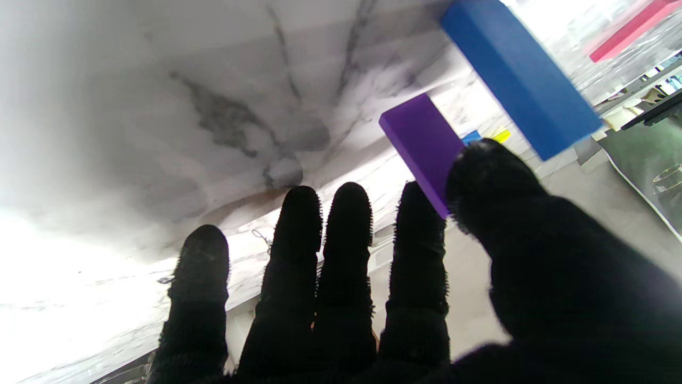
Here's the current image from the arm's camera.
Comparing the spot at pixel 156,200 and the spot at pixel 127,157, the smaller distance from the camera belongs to the spot at pixel 127,157.
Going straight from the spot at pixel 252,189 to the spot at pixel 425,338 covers 88 mm.
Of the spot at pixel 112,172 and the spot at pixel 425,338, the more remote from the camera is the spot at pixel 425,338.
